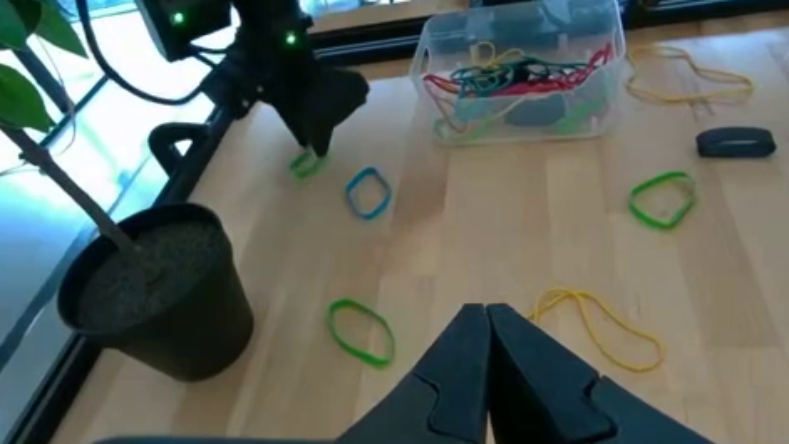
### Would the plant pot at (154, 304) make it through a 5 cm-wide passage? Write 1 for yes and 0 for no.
0

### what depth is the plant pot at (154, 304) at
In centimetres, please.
36.9 cm

